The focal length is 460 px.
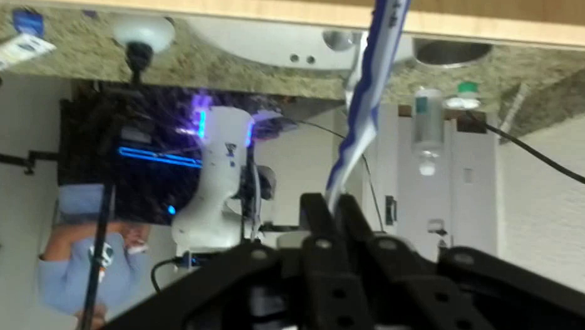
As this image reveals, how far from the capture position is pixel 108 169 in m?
1.435

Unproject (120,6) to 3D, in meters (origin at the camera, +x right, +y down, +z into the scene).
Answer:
(-0.145, -0.133, 0.377)

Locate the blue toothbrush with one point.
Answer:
[380, 57]

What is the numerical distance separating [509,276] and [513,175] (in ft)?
2.889

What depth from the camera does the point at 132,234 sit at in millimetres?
2014

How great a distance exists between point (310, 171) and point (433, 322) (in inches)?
80.77

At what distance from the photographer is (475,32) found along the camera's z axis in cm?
40.5

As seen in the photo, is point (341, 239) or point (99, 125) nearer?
point (341, 239)

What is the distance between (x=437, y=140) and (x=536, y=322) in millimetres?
788

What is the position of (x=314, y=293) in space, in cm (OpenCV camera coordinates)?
(0.5, 2.7, 9.8)

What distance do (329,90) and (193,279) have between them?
82.9cm

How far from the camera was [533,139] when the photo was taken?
0.879 metres

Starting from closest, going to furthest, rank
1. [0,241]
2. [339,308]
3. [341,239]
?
[339,308], [341,239], [0,241]

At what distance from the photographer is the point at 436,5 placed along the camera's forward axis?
0.398 metres

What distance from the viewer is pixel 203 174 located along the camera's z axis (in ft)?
3.874

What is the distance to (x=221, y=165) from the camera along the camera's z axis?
3.826 feet

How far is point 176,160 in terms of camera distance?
1.506 m

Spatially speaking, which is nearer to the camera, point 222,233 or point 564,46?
point 564,46
